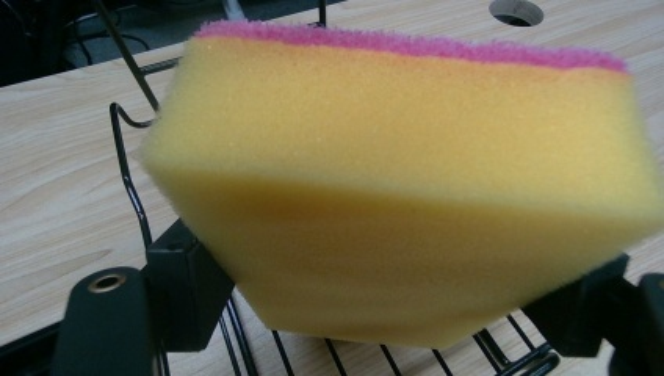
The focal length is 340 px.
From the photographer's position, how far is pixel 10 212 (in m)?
0.202

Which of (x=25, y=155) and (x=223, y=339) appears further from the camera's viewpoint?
(x=25, y=155)

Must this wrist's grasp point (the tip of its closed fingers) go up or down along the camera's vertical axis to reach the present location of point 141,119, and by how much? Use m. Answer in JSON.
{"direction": "up", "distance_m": 0.057}

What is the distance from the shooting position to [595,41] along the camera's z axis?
0.972 ft

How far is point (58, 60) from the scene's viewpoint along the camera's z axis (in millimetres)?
1197

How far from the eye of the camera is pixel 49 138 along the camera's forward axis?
0.234 metres

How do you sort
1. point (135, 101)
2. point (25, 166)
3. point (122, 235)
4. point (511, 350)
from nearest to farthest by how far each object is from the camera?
point (511, 350), point (122, 235), point (25, 166), point (135, 101)

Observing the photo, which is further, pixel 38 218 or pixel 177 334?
pixel 38 218

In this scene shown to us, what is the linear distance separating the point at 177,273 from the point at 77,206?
0.610 ft

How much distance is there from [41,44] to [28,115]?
1281 mm

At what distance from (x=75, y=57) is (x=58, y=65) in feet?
0.485

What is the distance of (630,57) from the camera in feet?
0.931

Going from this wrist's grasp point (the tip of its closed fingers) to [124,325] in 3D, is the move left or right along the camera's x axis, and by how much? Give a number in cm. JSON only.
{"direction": "left", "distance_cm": 4.2}

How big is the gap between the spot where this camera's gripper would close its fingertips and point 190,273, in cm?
6.1

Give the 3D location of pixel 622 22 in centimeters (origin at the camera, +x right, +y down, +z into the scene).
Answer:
(26.7, -15.3, 31.1)

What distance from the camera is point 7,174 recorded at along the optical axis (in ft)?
0.712

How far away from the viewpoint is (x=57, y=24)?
126.2 cm

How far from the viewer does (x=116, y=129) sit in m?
0.162

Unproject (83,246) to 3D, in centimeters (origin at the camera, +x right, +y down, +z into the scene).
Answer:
(-14.0, 3.3, 19.0)

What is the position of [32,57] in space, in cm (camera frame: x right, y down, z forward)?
(-98.8, -43.2, 111.1)

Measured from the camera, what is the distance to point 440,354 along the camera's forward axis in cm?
16.0

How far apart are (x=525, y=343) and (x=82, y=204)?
25.7 centimetres

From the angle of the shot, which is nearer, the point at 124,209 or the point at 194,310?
the point at 194,310

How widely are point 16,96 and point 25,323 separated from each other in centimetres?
18.5

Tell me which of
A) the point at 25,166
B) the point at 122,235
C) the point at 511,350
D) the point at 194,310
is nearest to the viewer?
the point at 194,310

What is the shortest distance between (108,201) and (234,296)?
10.4 centimetres

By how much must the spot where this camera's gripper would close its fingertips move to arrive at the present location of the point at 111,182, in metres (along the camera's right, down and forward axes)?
(-0.149, -0.011, 0.100)
